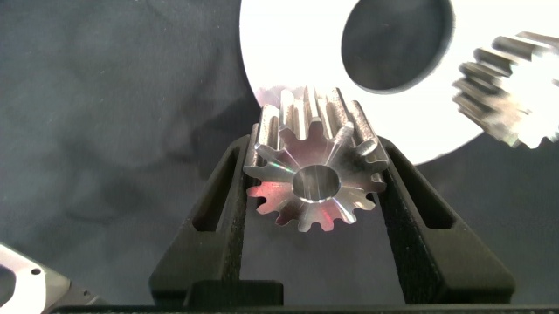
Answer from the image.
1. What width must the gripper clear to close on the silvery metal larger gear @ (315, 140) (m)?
0.047 m
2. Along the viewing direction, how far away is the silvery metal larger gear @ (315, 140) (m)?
0.090 m
